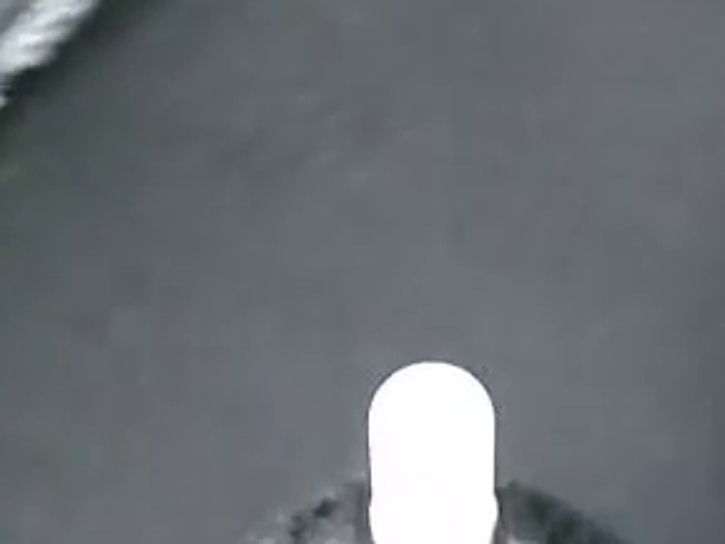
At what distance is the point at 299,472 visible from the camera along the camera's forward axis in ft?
0.644

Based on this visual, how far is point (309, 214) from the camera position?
0.180 metres

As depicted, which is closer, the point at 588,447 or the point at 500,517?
the point at 500,517

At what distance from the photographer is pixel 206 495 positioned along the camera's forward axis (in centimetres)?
20.0

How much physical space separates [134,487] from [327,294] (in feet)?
0.168

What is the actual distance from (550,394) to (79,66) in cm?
8.8

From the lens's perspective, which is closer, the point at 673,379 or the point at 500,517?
the point at 500,517

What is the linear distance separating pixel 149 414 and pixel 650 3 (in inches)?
4.12

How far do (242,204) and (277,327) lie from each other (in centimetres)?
2.1

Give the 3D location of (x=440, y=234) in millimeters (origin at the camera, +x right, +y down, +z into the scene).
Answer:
(12, -6, 178)

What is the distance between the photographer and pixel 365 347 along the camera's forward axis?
0.611 ft

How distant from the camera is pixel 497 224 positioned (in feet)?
0.578

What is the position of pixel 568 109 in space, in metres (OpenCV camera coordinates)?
(0.030, -0.024, 0.168)

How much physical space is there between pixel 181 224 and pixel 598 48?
6.9 centimetres

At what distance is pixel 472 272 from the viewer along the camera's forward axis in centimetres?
17.9

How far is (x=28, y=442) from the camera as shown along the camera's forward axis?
0.660ft

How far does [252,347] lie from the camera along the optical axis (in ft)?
0.621

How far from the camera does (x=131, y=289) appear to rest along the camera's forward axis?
0.189 meters

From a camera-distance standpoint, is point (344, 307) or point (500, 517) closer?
point (500, 517)

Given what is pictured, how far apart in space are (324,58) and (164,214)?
0.117ft

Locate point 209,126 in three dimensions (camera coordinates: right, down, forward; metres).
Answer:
(-0.023, -0.022, 0.177)
